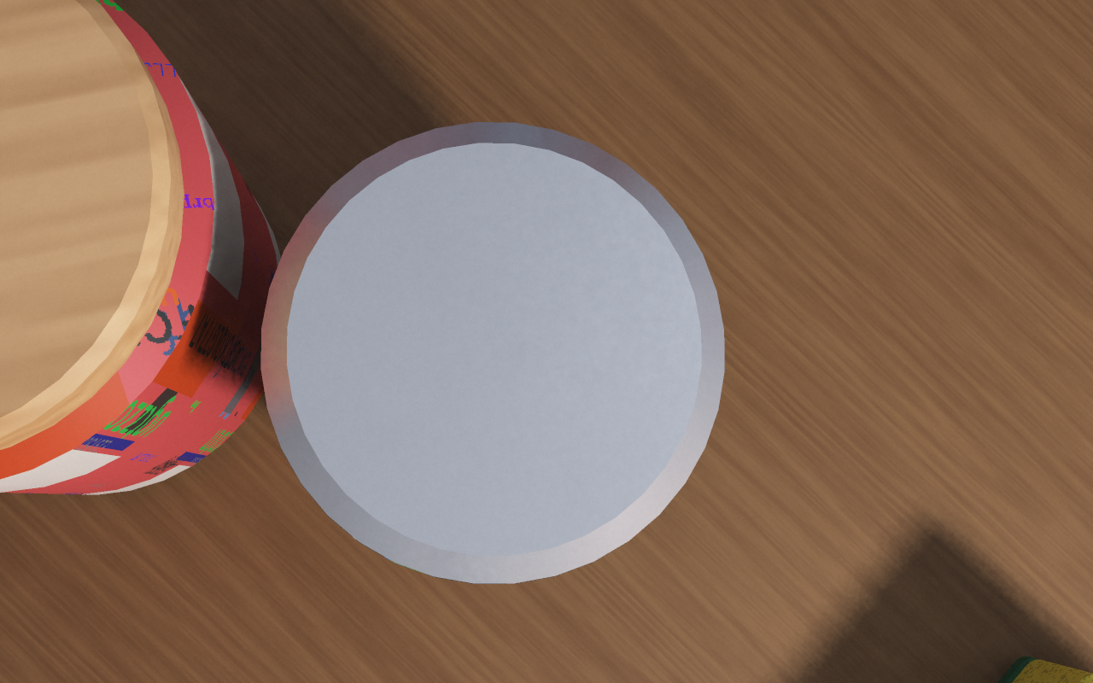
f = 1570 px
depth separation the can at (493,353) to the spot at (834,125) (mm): 133
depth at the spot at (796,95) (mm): 352
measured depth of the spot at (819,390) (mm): 345
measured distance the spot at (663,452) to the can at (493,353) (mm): 28
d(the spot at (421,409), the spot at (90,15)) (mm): 69
